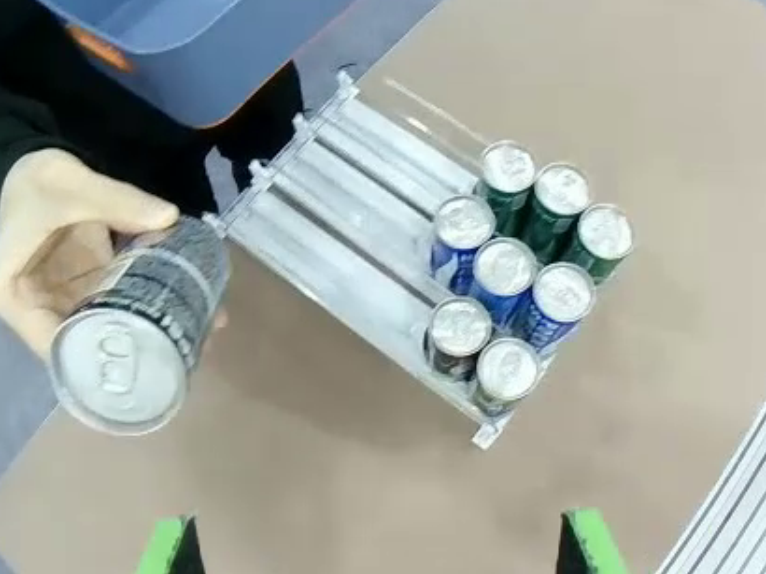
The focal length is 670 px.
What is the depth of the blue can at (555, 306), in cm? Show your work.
Actual size ~ 4.8 cm
Opposite edges: (532, 288), (577, 324)
Size in pixels = sqrt((577 - 532)**2 + (324 - 288)**2) = 58 px
Depth = focal length * actual size / size in pixels = 670 * 4.8 / 58 = 55.4 cm
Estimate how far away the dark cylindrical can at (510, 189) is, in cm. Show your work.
Actual size ~ 4.3 cm
Opposite edges: (480, 181), (527, 194)
Size in pixels = sqrt((527 - 480)**2 + (194 - 181)**2) = 49 px
Depth = focal length * actual size / size in pixels = 670 * 4.3 / 49 = 58.8 cm
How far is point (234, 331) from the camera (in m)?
0.694
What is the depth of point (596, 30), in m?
0.785
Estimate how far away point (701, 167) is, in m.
0.725
